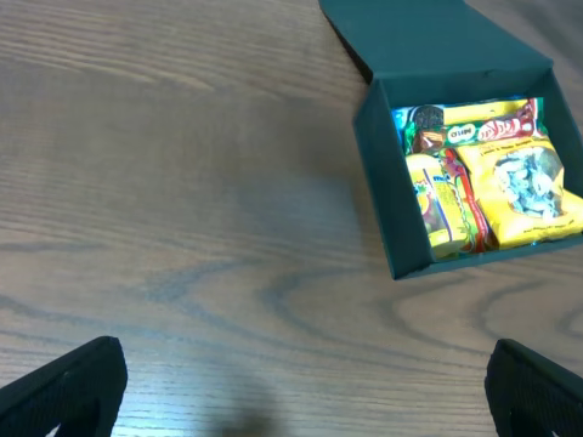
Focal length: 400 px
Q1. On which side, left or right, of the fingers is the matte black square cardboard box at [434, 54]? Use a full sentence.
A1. For alignment with the matte black square cardboard box at [434, 54], the direction of travel is right.

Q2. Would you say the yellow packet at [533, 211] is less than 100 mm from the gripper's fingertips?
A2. No.

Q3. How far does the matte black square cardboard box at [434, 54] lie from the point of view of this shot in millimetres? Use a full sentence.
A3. The range from the camera to the matte black square cardboard box at [434, 54] is 413 mm.

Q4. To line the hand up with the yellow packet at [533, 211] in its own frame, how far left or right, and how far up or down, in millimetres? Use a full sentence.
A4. It's 216 mm right and 84 mm down in the gripper's frame.

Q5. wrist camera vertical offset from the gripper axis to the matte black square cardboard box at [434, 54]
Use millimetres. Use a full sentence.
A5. The up/down offset of the matte black square cardboard box at [434, 54] from the tool axis, in the tool frame, is 46 mm up.

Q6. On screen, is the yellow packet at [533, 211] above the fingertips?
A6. Yes.

